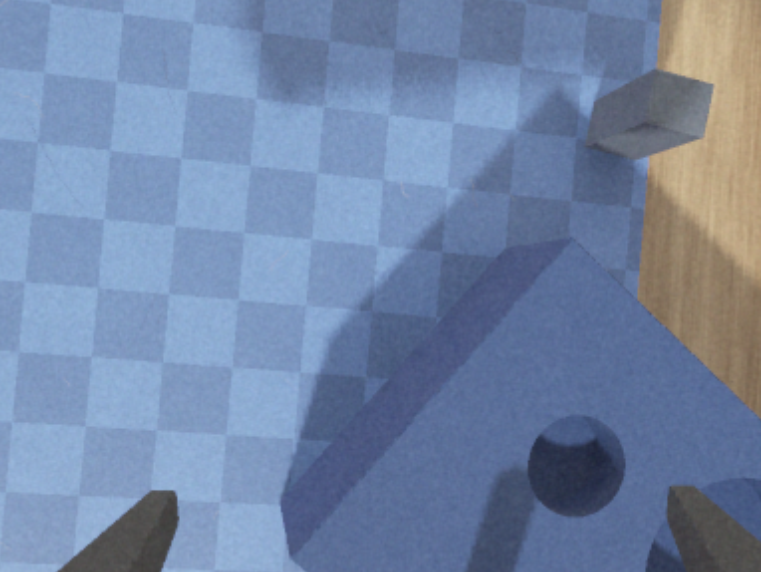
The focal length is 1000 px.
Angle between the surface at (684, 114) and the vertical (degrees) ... 90
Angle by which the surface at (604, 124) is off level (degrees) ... 90
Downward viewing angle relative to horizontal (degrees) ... 82
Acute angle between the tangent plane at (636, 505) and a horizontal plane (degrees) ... 0
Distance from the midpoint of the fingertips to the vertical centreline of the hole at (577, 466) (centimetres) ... 5.3
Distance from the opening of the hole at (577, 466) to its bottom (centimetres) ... 2.0
